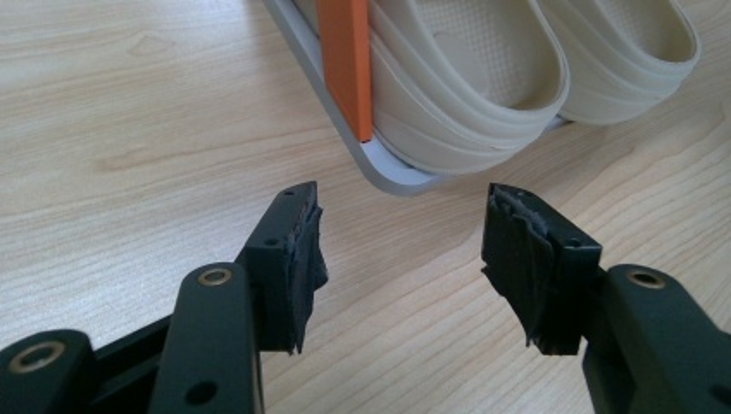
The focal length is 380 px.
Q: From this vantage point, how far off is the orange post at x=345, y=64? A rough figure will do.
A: 17 cm
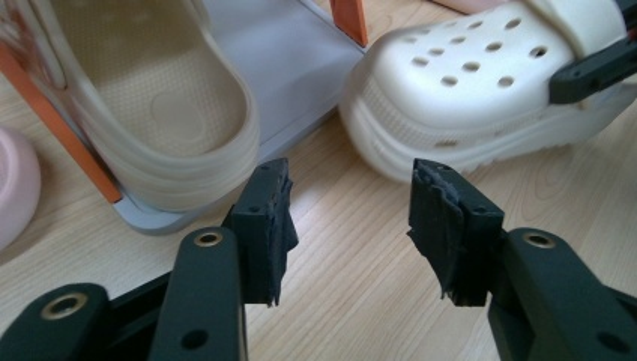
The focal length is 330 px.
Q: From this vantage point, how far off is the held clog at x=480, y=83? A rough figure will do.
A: 18 cm
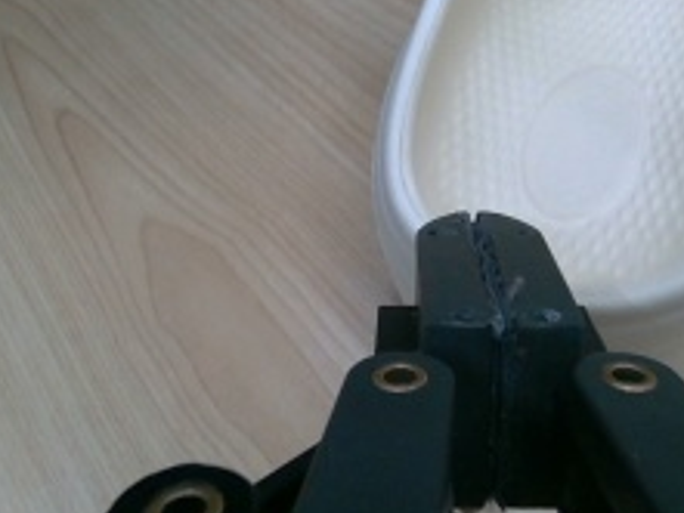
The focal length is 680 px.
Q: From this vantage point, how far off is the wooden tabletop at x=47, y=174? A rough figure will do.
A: 21 cm
